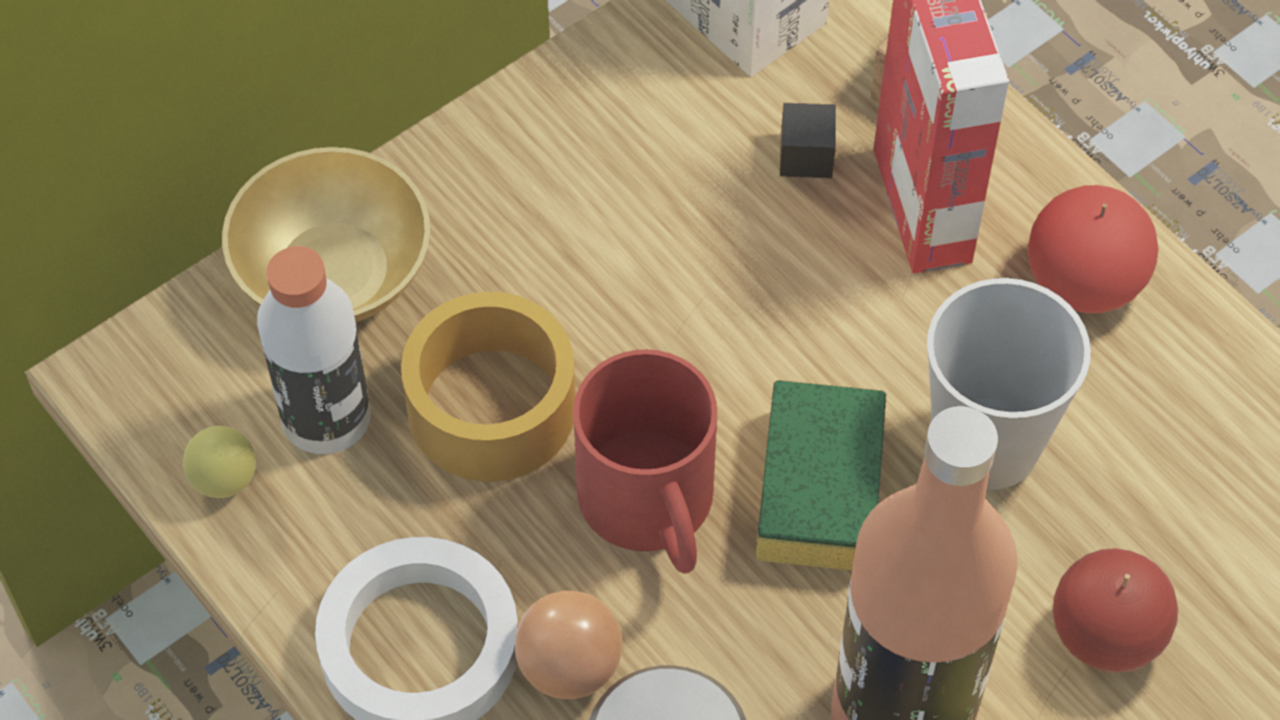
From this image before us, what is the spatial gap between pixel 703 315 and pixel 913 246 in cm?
12.8

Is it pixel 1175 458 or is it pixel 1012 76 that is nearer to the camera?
pixel 1175 458

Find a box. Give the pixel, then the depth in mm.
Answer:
[939,126], 1397 mm

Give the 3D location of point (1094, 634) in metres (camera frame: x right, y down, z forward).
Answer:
(0.236, 0.143, 1.351)

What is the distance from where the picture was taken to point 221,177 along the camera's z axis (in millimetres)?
2010

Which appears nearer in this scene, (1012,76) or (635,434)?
(635,434)

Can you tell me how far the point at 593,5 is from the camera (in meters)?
2.709

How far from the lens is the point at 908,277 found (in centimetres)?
152.2

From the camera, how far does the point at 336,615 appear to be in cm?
138.3

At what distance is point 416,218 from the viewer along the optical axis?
150.6cm

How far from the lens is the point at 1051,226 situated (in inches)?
57.87

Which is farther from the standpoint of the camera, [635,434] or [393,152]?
[393,152]

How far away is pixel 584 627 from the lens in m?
1.345

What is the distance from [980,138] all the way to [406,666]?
0.422 metres

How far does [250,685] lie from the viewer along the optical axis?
231.4 cm

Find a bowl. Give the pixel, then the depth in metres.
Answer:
[333, 220], 1.536 metres

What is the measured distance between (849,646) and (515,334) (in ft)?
0.999

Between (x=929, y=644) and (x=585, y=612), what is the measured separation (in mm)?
212

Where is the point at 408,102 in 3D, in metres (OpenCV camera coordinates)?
(-0.188, -0.209, 2.111)
